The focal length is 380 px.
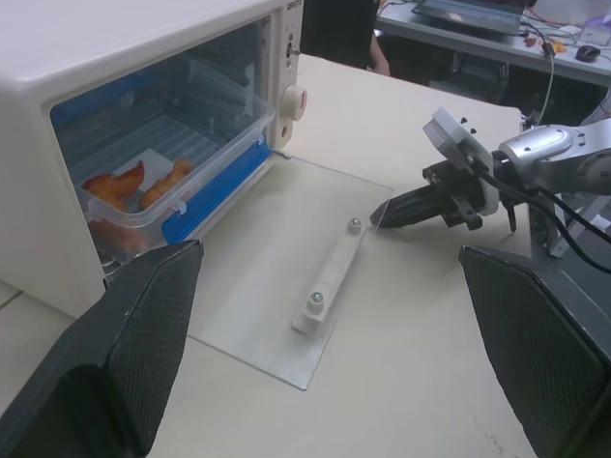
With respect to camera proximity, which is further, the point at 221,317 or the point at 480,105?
the point at 480,105

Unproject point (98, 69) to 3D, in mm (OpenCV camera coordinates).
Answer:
(-96, -74, 176)

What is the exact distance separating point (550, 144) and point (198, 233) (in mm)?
310

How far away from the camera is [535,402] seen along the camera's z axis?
0.070m

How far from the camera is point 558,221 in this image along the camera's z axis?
36.4cm

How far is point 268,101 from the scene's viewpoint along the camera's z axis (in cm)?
38.5

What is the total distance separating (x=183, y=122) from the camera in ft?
1.385

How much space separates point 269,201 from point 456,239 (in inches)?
7.29

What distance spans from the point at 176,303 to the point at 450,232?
1.092 ft

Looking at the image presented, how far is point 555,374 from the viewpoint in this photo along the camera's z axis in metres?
0.065

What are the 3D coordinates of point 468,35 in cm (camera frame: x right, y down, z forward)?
(51.3, -61.3, 119.2)

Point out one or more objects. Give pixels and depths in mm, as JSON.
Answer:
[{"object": "grey desk", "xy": [480, 36], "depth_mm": 1188}]

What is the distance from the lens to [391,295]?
0.309 metres

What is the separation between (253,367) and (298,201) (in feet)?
0.589

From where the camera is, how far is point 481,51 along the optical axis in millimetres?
1122

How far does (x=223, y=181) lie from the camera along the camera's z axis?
338mm

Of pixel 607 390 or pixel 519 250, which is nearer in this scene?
pixel 607 390

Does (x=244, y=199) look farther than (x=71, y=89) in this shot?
Yes
